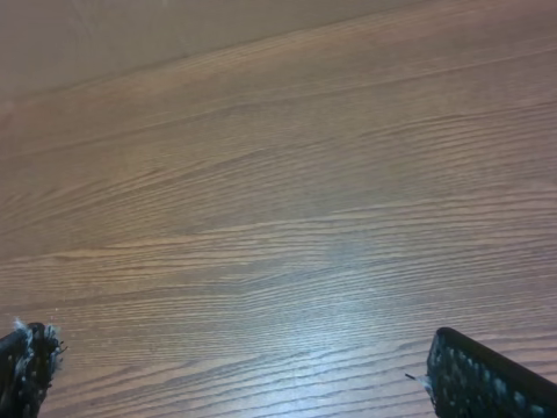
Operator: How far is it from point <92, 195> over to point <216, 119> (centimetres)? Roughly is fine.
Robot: Around 23 cm
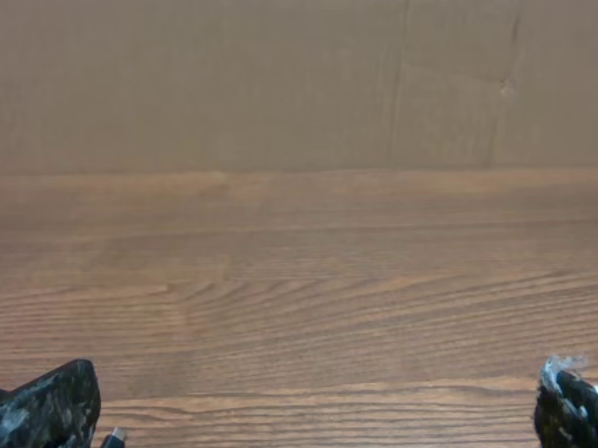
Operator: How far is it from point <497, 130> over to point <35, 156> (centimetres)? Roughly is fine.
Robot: Around 63 cm
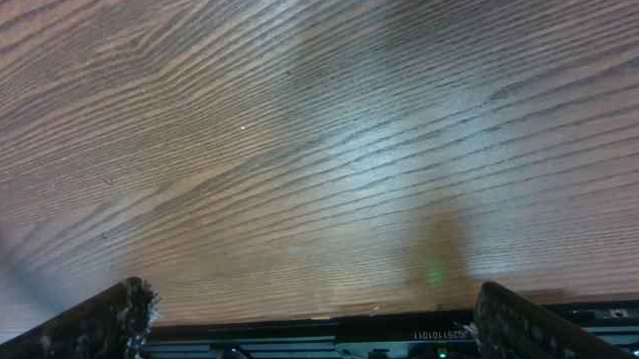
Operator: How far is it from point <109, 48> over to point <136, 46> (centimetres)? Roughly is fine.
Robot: Around 2 cm
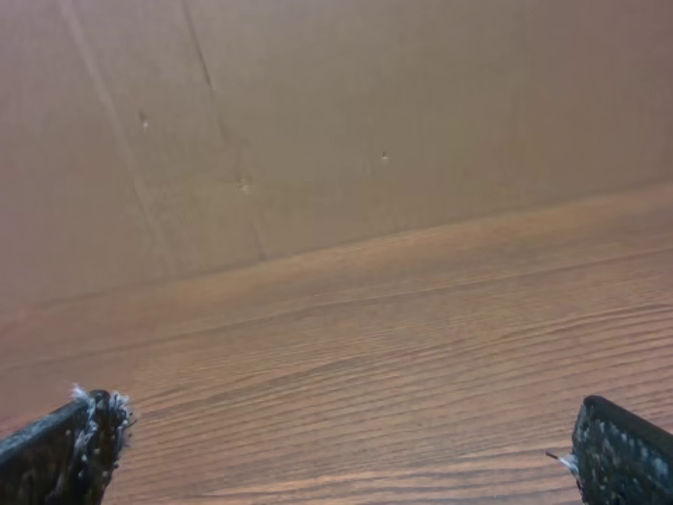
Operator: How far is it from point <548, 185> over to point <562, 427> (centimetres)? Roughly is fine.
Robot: Around 41 cm
